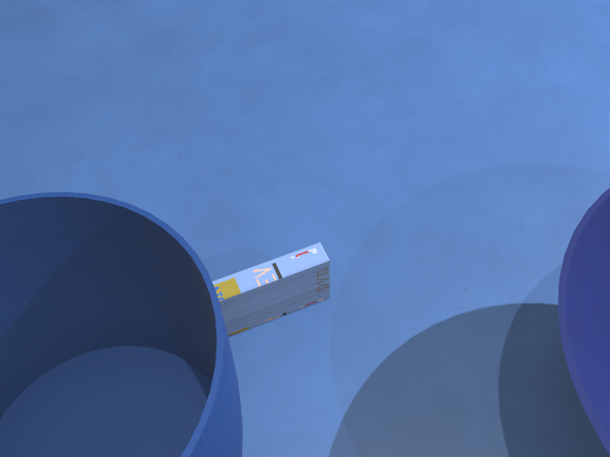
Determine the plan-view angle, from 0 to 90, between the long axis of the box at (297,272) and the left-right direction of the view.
About 23°

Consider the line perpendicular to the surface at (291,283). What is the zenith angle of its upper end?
About 90°

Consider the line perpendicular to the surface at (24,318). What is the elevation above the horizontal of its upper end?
About 5°

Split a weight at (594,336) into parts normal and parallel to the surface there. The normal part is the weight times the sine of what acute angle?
About 34°

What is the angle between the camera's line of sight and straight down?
About 36°

